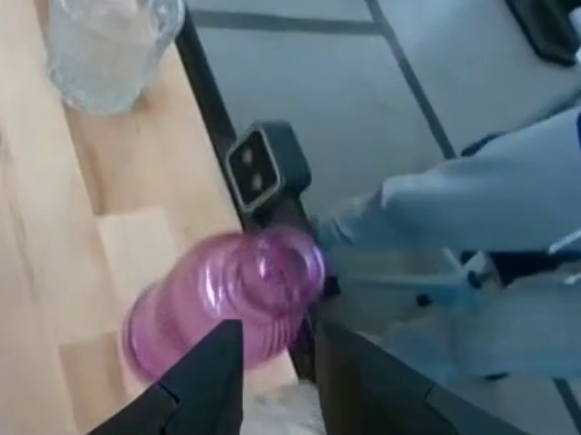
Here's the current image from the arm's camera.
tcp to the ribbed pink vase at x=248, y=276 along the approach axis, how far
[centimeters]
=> 8.7cm.
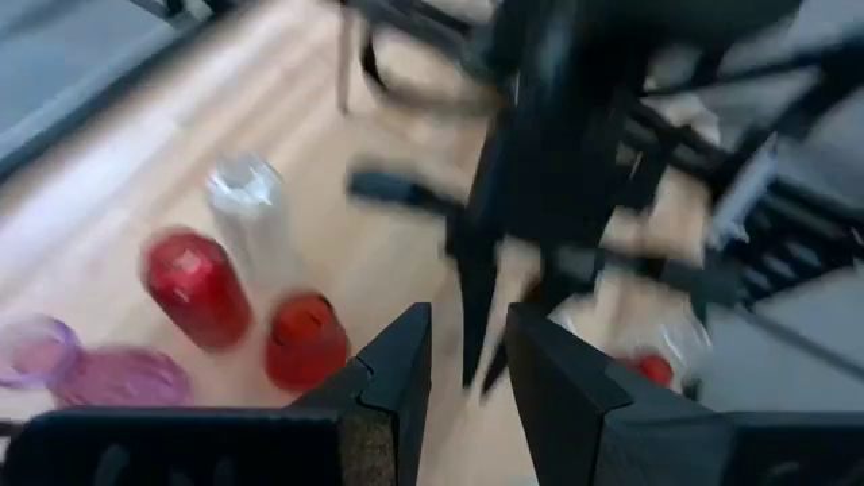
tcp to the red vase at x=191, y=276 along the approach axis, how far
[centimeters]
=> 14.6cm.
